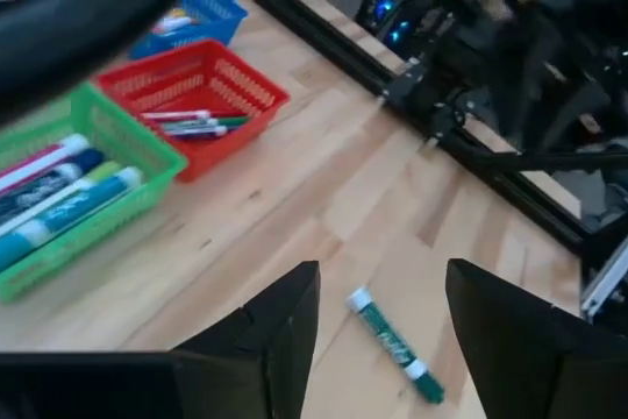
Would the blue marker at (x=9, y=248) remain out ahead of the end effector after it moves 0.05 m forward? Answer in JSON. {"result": true}
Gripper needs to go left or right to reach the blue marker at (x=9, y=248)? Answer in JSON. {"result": "left"}
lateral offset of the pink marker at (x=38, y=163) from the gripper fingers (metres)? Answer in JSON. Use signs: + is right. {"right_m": -0.248}
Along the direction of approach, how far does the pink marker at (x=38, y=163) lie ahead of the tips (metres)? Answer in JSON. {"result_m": 0.180}
